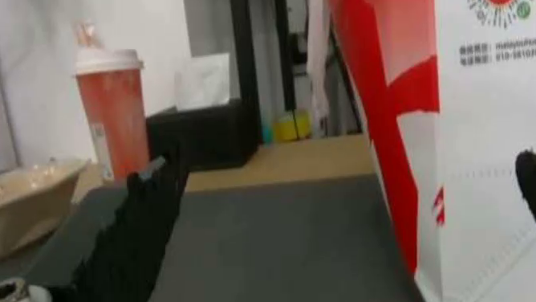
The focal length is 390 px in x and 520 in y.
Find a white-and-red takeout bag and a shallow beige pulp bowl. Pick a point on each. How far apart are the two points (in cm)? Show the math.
White-and-red takeout bag: pixel (512, 87), depth ≈ 27.4 cm
Shallow beige pulp bowl: pixel (3, 207), depth ≈ 50.7 cm
Gap in the image plane ≈ 55.9 cm
Depth gap = 50.7 − 27.4 = 23.3 cm
Total distance = √(gap in the image plane² + depth gap²) = √(55.9² + 23.3²) = 60.6 cm
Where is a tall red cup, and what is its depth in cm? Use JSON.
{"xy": [111, 113], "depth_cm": 50.0}
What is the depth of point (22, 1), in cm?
98.3
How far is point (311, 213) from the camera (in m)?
0.55
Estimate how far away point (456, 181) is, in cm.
29.2
